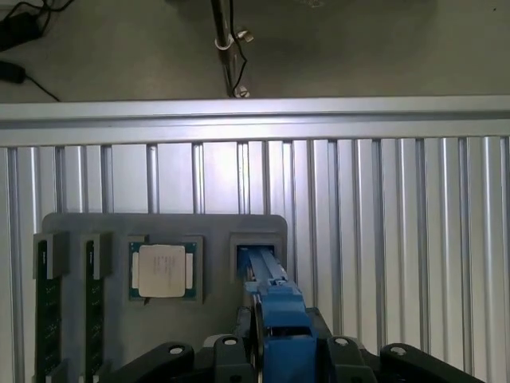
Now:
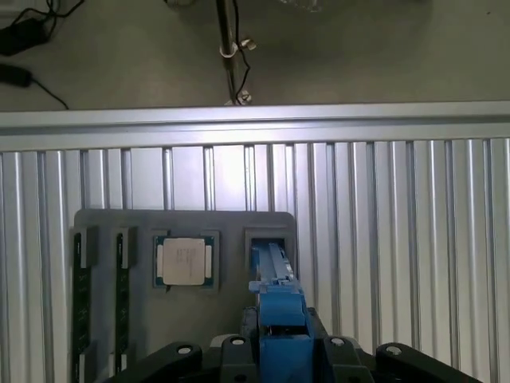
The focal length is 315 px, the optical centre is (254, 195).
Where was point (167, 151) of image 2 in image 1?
[153, 148]
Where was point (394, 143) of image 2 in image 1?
[403, 140]
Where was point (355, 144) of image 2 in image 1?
[359, 141]
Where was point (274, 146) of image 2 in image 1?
[270, 143]
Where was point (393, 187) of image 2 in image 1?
[401, 188]
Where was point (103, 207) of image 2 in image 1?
[80, 210]
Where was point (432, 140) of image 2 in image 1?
[444, 138]
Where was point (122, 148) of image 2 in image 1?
[102, 145]
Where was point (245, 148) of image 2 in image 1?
[239, 145]
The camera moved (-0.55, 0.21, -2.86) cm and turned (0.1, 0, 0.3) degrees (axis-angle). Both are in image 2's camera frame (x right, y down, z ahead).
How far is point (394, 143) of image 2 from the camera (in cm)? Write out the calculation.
Same point in image 1: (403, 140)
Lens distortion: small
With the camera's turn undone = (403, 140) rotated by (-0.1, 0, -0.3) degrees = (403, 140)
Shift in x = 403 - 394 = 9 px, too small to triangulate
Depth: about 31.0 cm
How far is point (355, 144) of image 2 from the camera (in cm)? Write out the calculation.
Same point in image 1: (359, 141)
Lens distortion: small
With the camera's turn undone = (359, 141) rotated by (-0.1, 0, -0.3) degrees = (359, 141)
Shift in x = 359 - 355 = 4 px, too small to triangulate
Depth: about 30.8 cm
